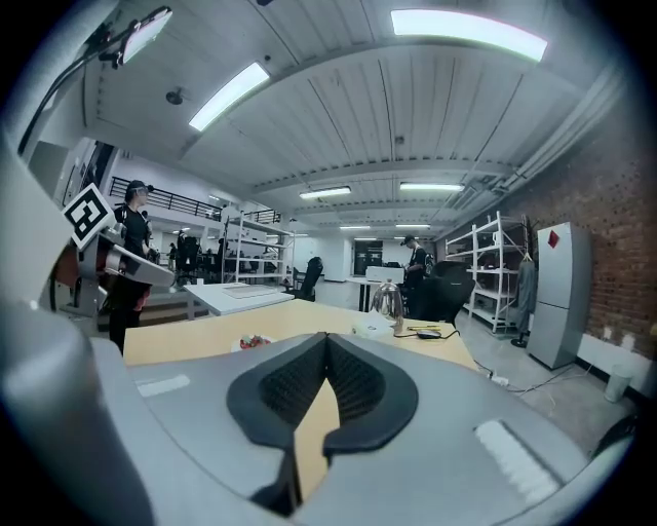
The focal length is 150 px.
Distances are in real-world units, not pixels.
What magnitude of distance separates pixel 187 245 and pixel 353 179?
14.516ft

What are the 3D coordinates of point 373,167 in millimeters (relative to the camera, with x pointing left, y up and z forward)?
(-780, 1565, 2477)

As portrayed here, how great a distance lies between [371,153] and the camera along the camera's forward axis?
7.405 feet

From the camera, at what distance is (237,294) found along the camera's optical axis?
0.951m

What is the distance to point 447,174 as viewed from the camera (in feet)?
7.856

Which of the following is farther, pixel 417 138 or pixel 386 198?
pixel 386 198

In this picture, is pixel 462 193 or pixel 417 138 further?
pixel 462 193

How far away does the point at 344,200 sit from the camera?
431.8 centimetres

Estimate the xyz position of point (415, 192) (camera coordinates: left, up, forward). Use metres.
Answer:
(-2.116, 1.564, 3.370)

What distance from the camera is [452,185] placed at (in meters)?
2.135

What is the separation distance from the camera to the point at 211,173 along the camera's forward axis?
100.78 inches

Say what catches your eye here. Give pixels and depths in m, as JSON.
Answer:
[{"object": "plate", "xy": [249, 341], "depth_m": 0.405}]

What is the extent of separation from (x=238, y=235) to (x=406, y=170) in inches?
139.67

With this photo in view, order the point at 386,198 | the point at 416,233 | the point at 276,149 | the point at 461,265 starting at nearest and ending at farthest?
the point at 461,265
the point at 276,149
the point at 386,198
the point at 416,233

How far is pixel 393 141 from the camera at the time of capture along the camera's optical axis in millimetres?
1905

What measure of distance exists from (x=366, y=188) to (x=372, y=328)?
3.632m

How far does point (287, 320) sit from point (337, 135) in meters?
2.421

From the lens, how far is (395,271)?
2394 millimetres
